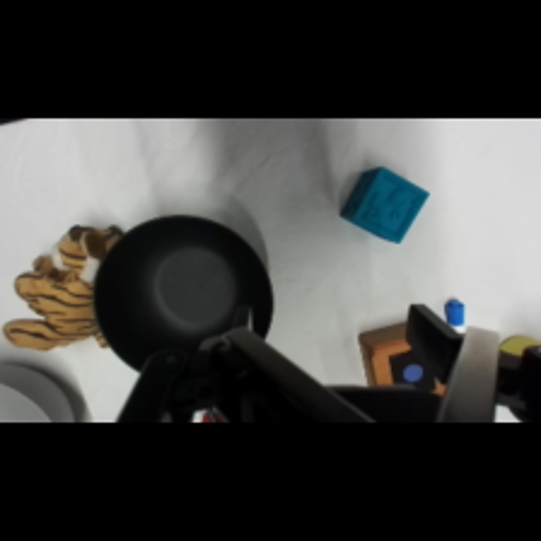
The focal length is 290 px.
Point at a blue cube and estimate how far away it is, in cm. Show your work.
Pixel: (385, 204)
Opposite edges: (370, 230), (399, 177)
Size in the image = sqrt((399 - 370)^2 + (230 - 177)^2) = 60 px
Real size: about 5.5 cm
Distance = focal length * real size / size in the image = 290 * 5.5 / 60 = 26.6 cm
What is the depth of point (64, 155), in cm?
30.7
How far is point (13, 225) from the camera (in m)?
0.321
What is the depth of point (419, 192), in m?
0.276
